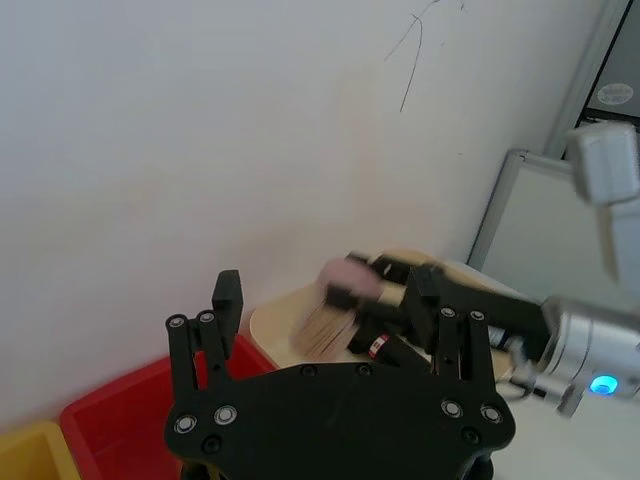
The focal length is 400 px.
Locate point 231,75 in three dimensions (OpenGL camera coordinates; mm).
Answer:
(-75, 143, -331)

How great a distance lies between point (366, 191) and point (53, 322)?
1.258 feet

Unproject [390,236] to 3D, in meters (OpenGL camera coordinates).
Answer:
(0.113, 0.013, -0.641)

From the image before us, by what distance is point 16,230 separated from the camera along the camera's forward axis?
26.8cm

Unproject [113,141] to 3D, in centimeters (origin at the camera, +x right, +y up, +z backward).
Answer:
(-15.2, 7.6, -28.8)

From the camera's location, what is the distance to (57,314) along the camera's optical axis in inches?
12.31

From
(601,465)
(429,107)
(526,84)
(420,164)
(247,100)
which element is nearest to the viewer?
(247,100)

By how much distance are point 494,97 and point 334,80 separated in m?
0.412

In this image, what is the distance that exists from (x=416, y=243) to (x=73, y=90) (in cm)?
58.1

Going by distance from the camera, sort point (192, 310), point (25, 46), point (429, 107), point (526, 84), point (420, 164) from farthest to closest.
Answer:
point (526, 84), point (420, 164), point (429, 107), point (192, 310), point (25, 46)

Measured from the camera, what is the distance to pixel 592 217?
0.762m

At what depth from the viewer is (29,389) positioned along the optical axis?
322 mm

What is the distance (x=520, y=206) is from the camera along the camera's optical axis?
85.0 cm

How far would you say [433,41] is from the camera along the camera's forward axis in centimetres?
50.3

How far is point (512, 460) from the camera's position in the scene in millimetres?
434

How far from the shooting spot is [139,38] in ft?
0.889

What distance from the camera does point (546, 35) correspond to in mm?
729

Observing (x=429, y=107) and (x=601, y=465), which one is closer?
(x=601, y=465)

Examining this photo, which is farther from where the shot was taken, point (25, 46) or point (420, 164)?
point (420, 164)

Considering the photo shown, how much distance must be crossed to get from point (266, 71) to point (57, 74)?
0.166m

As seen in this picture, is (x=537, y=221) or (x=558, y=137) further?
(x=558, y=137)

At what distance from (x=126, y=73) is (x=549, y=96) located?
0.918 meters

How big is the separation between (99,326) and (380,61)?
40.0 centimetres
